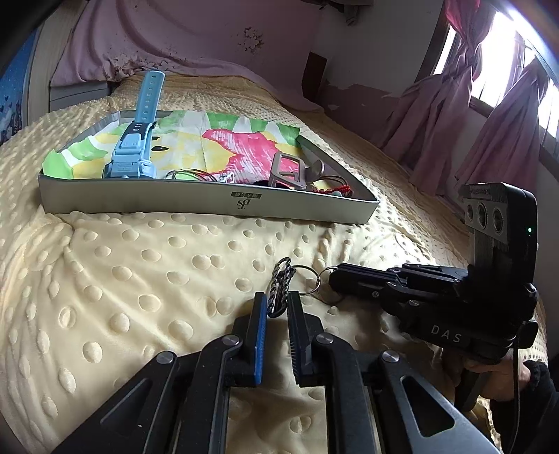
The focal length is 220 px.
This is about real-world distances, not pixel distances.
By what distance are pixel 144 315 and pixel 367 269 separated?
148 mm

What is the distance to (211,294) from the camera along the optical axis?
0.110m

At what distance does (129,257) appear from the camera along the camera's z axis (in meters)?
0.100

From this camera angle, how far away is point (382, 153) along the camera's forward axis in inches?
35.35

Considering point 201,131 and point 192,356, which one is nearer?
point 192,356

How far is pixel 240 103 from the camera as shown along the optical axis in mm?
639

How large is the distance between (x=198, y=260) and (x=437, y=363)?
199 millimetres

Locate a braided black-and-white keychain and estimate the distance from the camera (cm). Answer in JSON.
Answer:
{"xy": [279, 291], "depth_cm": 13.1}

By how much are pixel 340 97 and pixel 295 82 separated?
35.3 centimetres

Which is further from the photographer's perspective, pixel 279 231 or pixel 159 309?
pixel 279 231

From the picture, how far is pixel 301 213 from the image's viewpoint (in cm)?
19.5

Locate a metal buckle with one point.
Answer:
(288,172)

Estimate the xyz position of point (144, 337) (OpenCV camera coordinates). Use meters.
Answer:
(-0.058, 0.041, 0.075)

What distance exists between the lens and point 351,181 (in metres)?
0.273

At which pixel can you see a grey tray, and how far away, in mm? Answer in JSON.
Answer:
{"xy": [210, 200], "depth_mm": 151}

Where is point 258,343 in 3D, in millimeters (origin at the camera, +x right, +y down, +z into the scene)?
(-7, 38, 76)

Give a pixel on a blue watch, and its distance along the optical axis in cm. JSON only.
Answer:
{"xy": [134, 157], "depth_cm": 11.1}

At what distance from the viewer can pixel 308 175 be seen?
203mm

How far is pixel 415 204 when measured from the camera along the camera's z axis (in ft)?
2.071

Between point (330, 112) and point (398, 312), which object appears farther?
point (330, 112)

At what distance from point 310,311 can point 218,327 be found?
0.058 m
